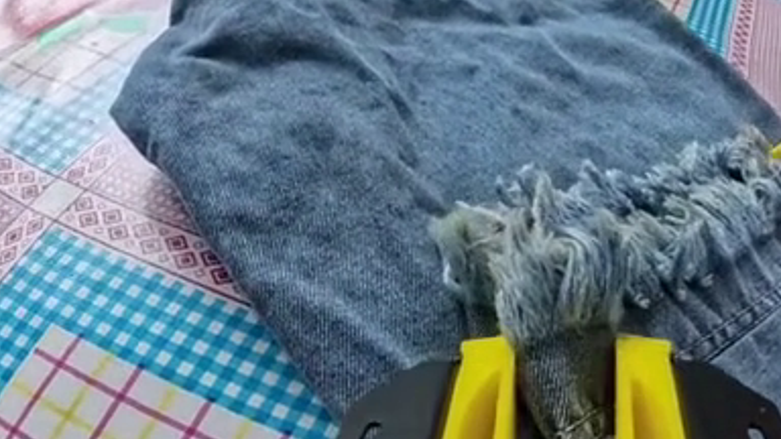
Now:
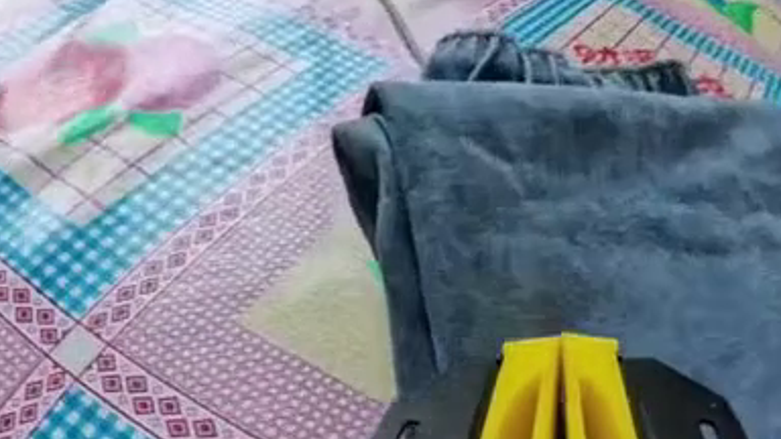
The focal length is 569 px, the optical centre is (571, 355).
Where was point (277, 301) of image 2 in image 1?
hidden
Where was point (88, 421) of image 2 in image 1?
[65, 252]
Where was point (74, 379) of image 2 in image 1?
[52, 221]
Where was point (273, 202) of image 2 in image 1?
hidden
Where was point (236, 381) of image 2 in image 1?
hidden
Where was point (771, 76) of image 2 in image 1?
out of view
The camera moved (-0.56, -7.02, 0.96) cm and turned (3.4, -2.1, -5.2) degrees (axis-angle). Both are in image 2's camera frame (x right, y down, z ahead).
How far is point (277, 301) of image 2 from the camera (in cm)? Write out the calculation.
In image 1: hidden, so can't triangulate
Depth ≈ 21.3 cm
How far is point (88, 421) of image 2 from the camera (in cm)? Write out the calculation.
In image 1: (65, 252)
Lens distortion: too large to triangulate
Depth ≈ 16.2 cm
